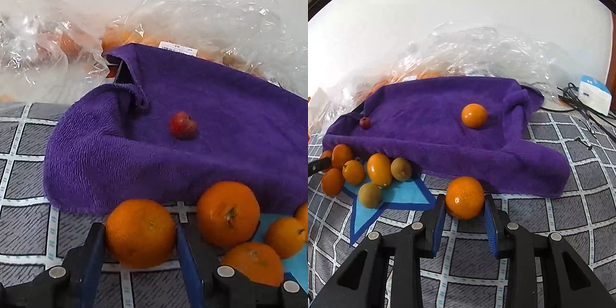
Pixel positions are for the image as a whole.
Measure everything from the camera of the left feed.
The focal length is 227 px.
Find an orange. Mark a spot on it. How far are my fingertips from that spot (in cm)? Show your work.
Where the fingertips would meet: pixel (140, 230), depth ≈ 13.1 cm
Orange: pixel (141, 233), depth ≈ 10.4 cm
Forward = object depth − fingertip depth = 10.4 − 13.1 = -2.7 cm
Right of the fingertips ≈ 0.0 cm
Down from the fingertips ≈ -0.6 cm
Total distance = √(forward² + right² + down²) = √((-2.7)² + 0.0² + (-0.6)²) = 2.8 cm
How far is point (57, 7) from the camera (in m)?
0.24
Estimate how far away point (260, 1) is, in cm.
29.8
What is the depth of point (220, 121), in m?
0.23
